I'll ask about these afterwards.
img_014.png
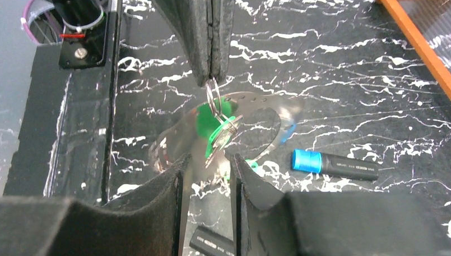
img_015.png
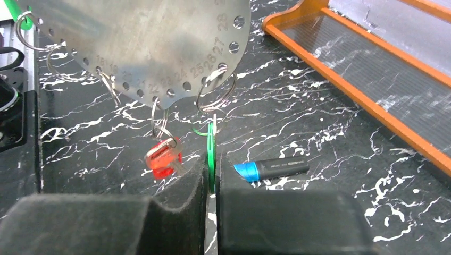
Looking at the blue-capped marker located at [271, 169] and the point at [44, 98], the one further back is the point at [44, 98].
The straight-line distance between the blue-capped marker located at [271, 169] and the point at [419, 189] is 199mm.
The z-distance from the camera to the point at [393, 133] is 358mm.
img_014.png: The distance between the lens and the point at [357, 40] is 408mm.
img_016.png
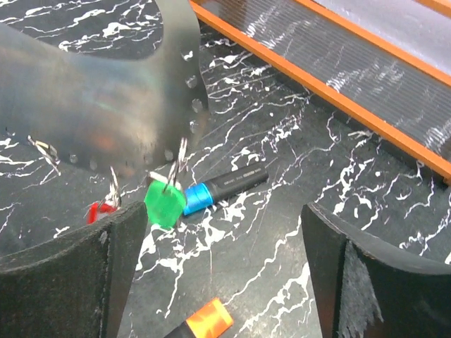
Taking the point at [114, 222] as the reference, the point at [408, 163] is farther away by 270mm.
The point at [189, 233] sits 313mm from the camera.
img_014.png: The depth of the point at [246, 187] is 89mm.
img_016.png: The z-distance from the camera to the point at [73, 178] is 337mm.
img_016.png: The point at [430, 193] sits 359mm from the camera.
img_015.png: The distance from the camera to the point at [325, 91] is 414mm.
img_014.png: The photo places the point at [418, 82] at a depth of 372mm.
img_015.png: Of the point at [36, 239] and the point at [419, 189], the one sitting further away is the point at [419, 189].
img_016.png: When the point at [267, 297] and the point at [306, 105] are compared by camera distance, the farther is the point at [306, 105].
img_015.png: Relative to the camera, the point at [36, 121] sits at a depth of 369mm.
